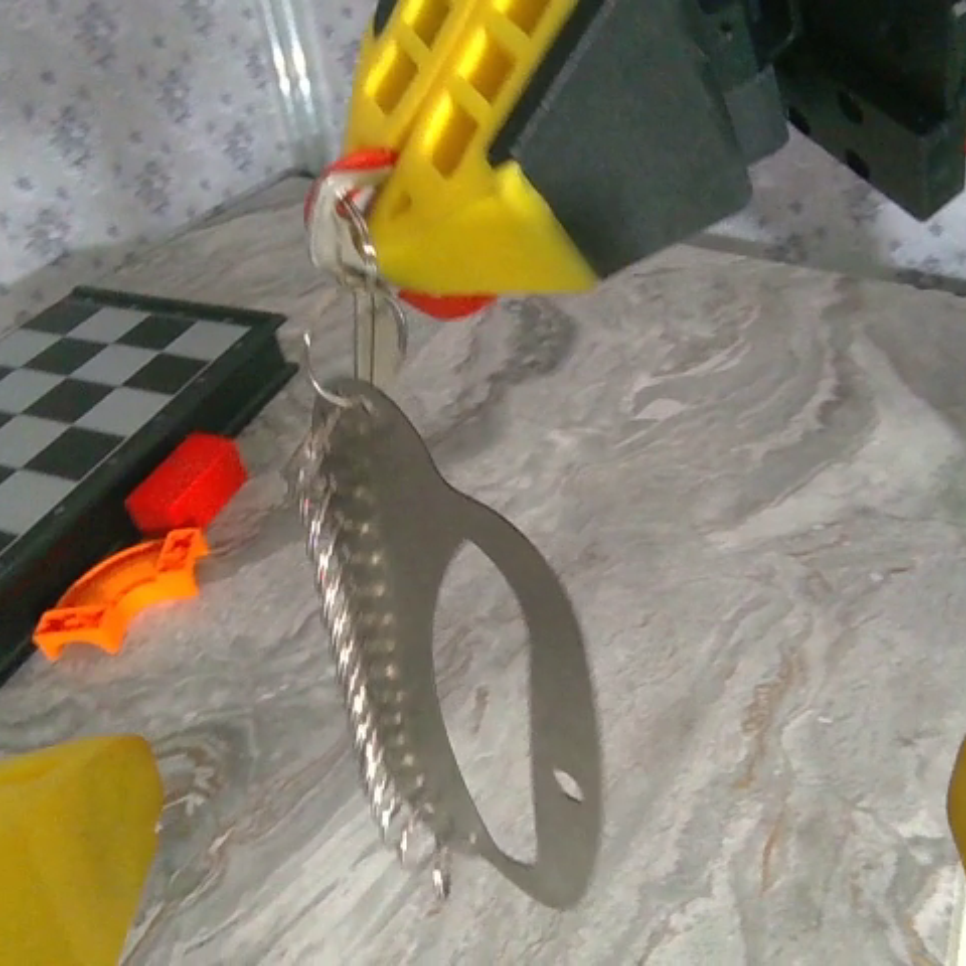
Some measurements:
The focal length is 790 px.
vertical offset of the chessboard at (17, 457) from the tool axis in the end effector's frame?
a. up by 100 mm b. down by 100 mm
b
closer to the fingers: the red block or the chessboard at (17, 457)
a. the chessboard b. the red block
b
